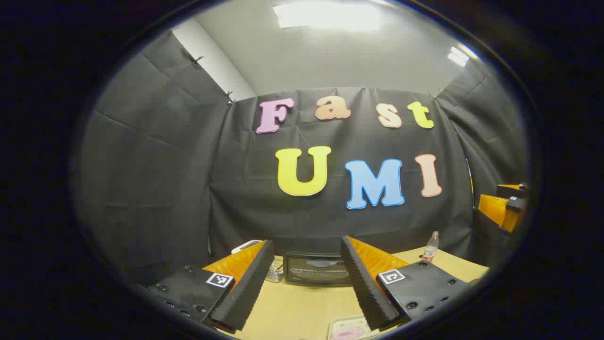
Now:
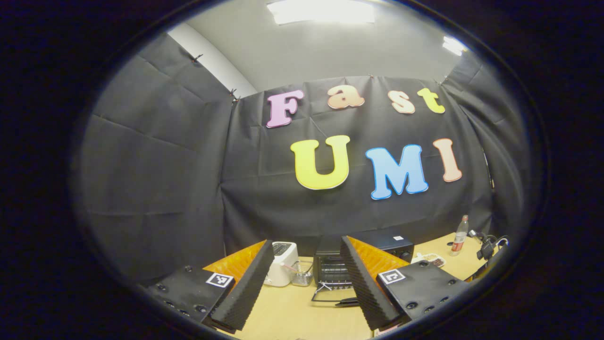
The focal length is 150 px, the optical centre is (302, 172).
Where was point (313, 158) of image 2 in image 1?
[295, 166]
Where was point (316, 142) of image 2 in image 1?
[299, 151]
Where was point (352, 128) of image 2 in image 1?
[335, 139]
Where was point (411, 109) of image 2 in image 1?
[398, 123]
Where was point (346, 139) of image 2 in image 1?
[327, 150]
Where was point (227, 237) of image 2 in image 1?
[212, 234]
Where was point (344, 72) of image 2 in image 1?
[338, 81]
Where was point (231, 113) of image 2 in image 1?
[225, 116]
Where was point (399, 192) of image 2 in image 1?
[374, 204]
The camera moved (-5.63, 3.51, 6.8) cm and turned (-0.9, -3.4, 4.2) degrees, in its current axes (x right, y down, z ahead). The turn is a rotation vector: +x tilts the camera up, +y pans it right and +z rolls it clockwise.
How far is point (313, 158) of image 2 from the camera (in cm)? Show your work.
Same point in image 1: (295, 166)
Lens distortion: small
With the camera's turn undone = (295, 166) rotated by (0.9, 3.4, -4.2) degrees = (303, 164)
Parallax in x = 303 - 313 = -10 px
Pixels from centre = 303 - 302 = 1 px
Depth = (focal length * move right - pixels from centre * move ahead) / parallax = (150 * (-5.63) - 1 * 6.8) / (-10) = (-844.5 - 6.8) / (-10) = -851.3 / (-10) = 85.1 cm
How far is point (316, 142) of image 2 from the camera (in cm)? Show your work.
Same point in image 1: (299, 151)
Lens distortion: small
With the camera's turn undone = (299, 151) rotated by (0.9, 3.4, -4.2) degrees = (306, 149)
Parallax in x = 306 - 316 = -10 px
Pixels from centre = 306 - 302 = 4 px
Depth = (focal length * move right - pixels from centre * move ahead) / parallax = (150 * (-5.63) - 4 * 6.8) / (-10) = (-844.5 - 27.2) / (-10) = -871.7 / (-10) = 87.2 cm
